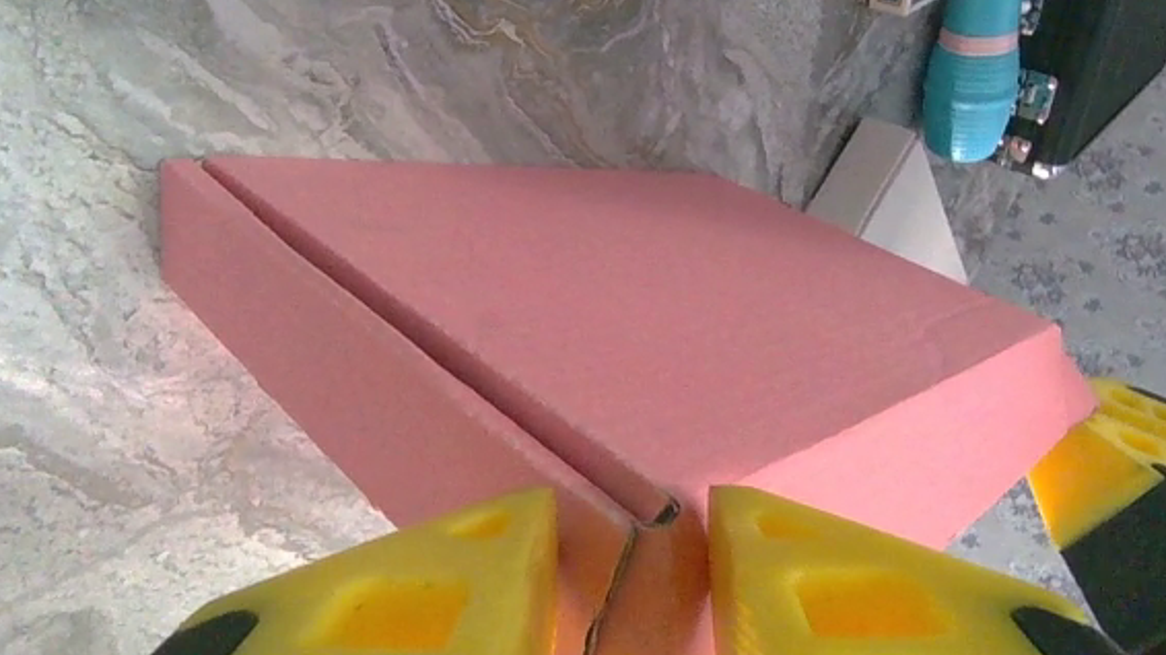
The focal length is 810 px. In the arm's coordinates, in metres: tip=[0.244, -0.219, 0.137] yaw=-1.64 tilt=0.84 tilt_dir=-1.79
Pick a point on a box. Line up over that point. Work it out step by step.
Box: at (478, 332)
Where the gripper would land: (579, 493)
Error right in the image ~ 0.012 m (measured in the arm's xy plane; from this camera angle, the point appears left of the landing spot)
Error up in the image ~ -0.001 m
Image right, in the arm's axes = (cos(yaw), sin(yaw)) = (cos(-1.64), sin(-1.64)) = (-0.069, -0.998)
Image up, in the arm's axes = (-sin(yaw), cos(yaw)) = (0.998, -0.069)
Move = error right * image right + error up * image up = 0.012 * (-0.069, -0.998) + (-0.001) * (0.998, -0.069) = (-0.002, -0.012) m
New position = tip + move = (0.244, -0.219) + (-0.002, -0.012) = (0.242, -0.231) m
Distance to move = sqrt((-0.002)**2 + (-0.012)**2) = 0.012 m
Lined up before the move (within 0.02 m)? 0.012 < 0.02, so yes
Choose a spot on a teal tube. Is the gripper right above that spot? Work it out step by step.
Teal tube: at (969, 99)
Where the gripper would land: (579, 493)
Error right in the image ~ 0.348 m
Error up in the image ~ -0.081 m (measured in the arm's xy plane; from this camera angle, the point appears above the landing spot)
Image right, in the arm's axes = (cos(yaw), sin(yaw)) = (cos(-1.64), sin(-1.64)) = (-0.069, -0.998)
Image up, in the arm's axes = (-sin(yaw), cos(yaw)) = (0.998, -0.069)
Move = error right * image right + error up * image up = 0.348 * (-0.069, -0.998) + (-0.081) * (0.998, -0.069) = (-0.105, -0.342) m
New position = tip + move = (0.244, -0.219) + (-0.105, -0.342) = (0.139, -0.561) m
Distance to move = sqrt((-0.105)**2 + (-0.342)**2) = 0.358 m
Lined up (within 0.02 m)? 0.358 >= 0.02, so no
